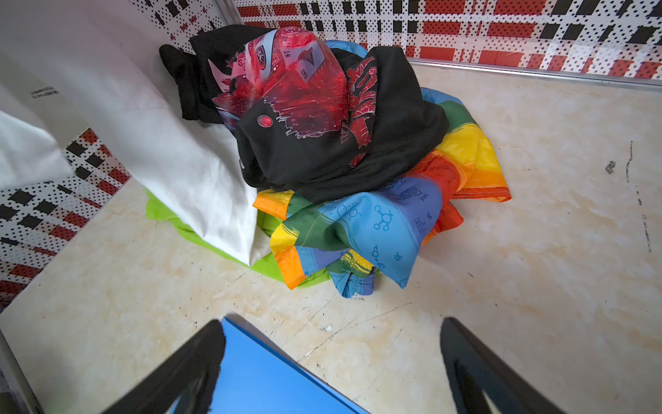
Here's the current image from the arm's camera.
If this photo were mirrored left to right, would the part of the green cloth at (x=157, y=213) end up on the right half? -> yes
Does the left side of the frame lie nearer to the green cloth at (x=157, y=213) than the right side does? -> yes
